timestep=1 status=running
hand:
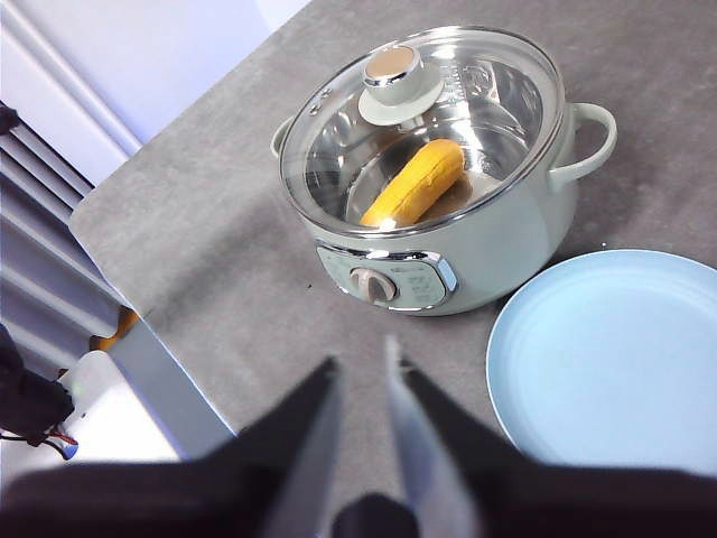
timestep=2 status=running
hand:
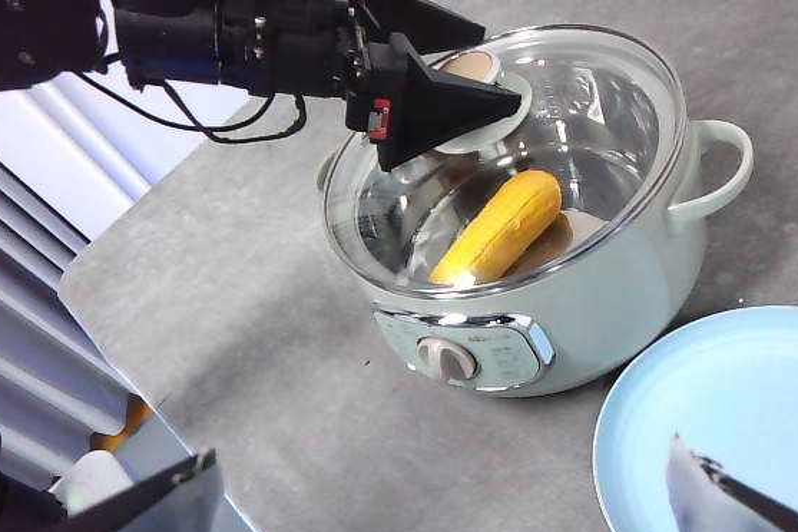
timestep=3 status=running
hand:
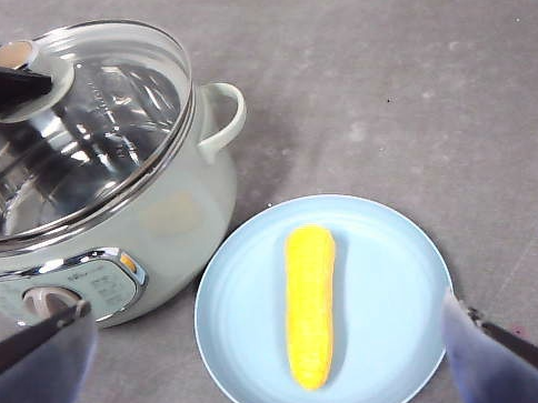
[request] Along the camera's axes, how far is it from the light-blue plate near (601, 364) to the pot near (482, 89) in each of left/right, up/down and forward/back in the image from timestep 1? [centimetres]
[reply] 7.1cm left, then 24.0cm up, then 8.6cm forward
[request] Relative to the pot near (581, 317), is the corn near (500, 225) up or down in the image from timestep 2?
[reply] up
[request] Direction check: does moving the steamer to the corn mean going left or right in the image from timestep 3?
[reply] right
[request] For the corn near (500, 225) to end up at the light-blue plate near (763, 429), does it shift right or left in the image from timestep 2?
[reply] right
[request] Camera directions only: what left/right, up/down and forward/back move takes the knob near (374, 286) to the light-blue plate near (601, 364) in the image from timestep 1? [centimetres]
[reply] 17.1cm right, then 5.9cm down, then 1.6cm back
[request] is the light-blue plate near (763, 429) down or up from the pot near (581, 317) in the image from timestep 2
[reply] down
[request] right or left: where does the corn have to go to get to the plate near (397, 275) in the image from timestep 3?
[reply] right
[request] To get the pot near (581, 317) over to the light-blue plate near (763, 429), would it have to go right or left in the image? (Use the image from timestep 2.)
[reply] right
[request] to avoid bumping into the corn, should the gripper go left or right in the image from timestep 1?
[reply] left
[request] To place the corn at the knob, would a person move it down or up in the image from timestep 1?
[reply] down
